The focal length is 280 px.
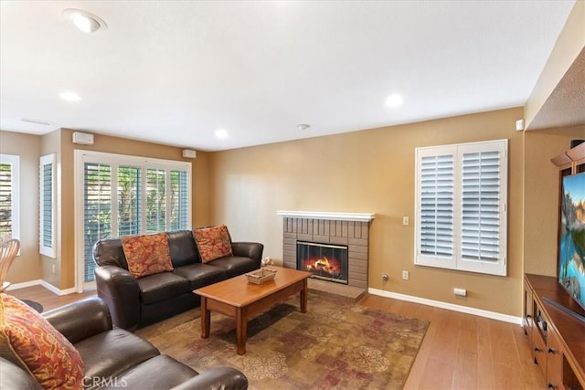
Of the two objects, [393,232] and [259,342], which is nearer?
[259,342]

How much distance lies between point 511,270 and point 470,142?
1540mm

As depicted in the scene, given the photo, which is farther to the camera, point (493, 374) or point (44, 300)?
point (44, 300)

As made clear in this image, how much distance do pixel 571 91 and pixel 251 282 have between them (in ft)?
10.1

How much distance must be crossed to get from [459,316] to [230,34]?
12.4ft

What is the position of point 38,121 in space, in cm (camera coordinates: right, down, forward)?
(-341, -98, 379)

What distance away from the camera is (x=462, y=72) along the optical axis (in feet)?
7.61

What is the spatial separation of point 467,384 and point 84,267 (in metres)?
5.05

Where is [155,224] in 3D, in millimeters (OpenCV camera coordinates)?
(-2568, 550, 5309)

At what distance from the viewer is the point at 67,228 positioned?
4176 millimetres

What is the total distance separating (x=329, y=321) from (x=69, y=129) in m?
4.54

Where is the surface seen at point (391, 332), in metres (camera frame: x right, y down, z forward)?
(1.04, 1.43, 2.95)

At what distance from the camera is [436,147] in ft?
11.8

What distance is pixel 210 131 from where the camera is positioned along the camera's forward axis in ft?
14.4

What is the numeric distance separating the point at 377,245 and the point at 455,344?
5.17 ft

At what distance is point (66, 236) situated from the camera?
4172mm

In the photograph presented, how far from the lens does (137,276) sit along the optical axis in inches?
131

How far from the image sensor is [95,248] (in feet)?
10.8

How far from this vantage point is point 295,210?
499 cm

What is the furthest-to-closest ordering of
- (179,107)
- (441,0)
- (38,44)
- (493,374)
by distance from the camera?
(179,107), (493,374), (38,44), (441,0)

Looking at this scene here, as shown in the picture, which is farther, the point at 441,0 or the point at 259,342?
the point at 259,342

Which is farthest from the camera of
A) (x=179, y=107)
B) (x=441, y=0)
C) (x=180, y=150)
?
(x=180, y=150)

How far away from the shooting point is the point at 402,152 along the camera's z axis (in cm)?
391
